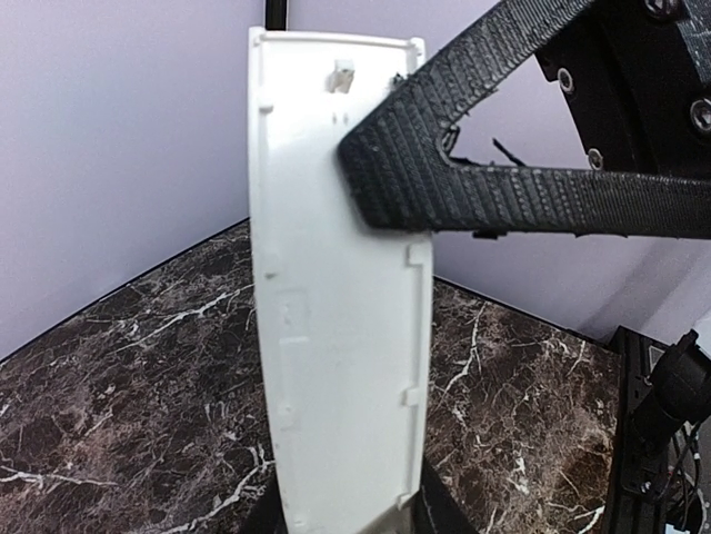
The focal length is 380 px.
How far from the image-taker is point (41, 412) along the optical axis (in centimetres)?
32.7

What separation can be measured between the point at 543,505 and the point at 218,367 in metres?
0.389

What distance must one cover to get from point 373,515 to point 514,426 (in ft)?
1.234

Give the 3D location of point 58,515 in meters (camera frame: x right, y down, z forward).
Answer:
(-0.275, 0.235, 0.237)

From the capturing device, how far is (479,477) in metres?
0.323

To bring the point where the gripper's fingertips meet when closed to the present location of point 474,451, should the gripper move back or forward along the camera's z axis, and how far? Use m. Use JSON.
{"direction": "forward", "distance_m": 0.256}

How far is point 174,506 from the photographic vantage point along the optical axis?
0.910ft

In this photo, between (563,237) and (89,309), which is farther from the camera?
(563,237)

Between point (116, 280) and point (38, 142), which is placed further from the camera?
point (116, 280)

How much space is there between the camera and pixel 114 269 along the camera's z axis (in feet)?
1.790

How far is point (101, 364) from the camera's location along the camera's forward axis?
0.404m

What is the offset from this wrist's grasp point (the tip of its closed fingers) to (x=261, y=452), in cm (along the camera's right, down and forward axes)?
(-8.5, 12.6, 24.7)

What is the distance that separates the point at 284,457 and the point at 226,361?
407 mm

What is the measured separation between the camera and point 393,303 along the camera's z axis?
2.40 inches

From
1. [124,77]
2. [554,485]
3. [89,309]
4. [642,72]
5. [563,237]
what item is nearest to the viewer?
[642,72]

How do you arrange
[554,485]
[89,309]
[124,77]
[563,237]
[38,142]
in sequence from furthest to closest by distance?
[563,237] → [89,309] → [124,77] → [38,142] → [554,485]

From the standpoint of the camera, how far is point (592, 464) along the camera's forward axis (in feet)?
1.053

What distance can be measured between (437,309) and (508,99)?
1.073 feet

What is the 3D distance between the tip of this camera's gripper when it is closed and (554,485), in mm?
344

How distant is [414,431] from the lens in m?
0.066

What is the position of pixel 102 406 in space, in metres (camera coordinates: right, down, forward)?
(-0.278, 0.157, 0.355)

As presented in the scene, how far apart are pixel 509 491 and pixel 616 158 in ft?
1.166

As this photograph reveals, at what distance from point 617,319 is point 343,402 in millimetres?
647

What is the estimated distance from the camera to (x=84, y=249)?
487 mm

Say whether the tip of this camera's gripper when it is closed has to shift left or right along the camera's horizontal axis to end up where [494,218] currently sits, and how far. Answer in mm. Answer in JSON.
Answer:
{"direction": "right", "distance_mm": 20}

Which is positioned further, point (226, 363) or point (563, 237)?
point (563, 237)

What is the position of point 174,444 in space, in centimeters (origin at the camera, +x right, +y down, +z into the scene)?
(-17.4, 17.8, 33.3)
